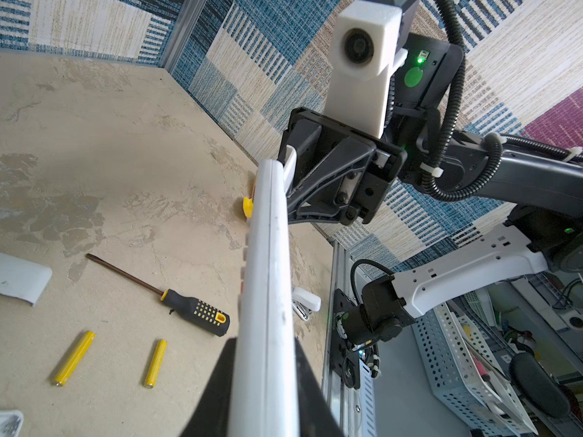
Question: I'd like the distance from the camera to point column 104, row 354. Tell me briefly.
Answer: About 9 in.

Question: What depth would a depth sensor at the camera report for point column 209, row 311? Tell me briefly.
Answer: Maybe 12 in.

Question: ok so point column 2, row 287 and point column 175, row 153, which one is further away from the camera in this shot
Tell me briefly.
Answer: Point column 175, row 153 is deeper.

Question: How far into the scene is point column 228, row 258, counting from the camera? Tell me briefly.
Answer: Close to 17 in.

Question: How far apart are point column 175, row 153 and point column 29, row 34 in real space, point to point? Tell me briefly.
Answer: Somewhere around 12 in.

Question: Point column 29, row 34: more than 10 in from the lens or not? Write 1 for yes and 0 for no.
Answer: 1

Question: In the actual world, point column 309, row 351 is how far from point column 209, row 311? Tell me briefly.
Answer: The distance is about 9 in.

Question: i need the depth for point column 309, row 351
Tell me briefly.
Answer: About 17 in from the camera.

